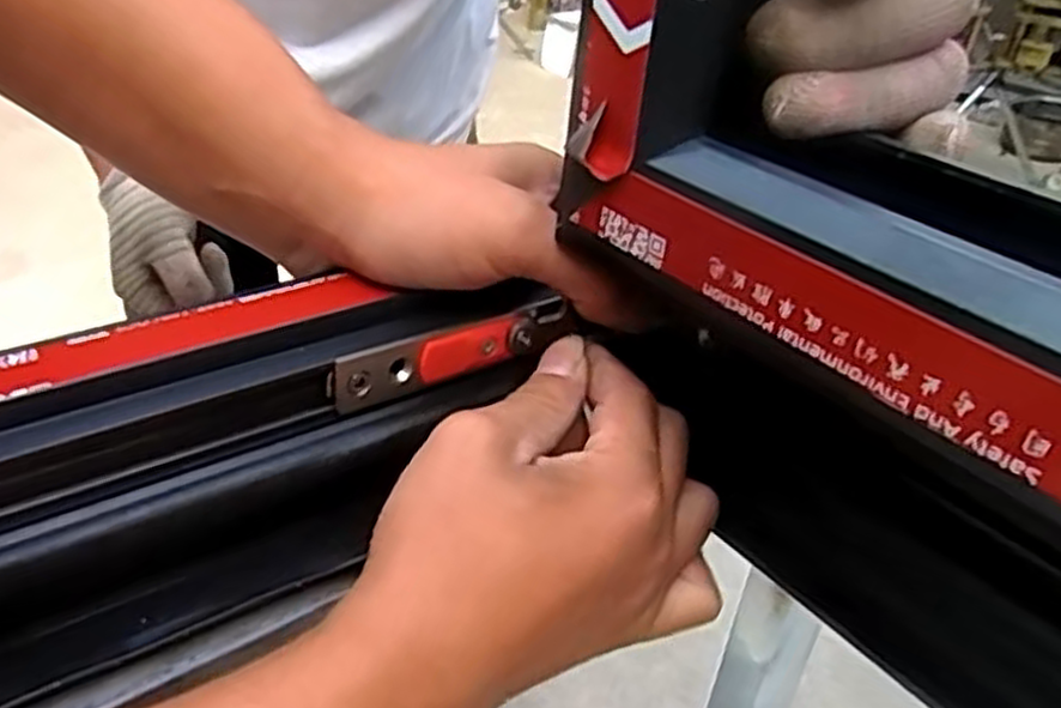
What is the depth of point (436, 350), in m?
0.30
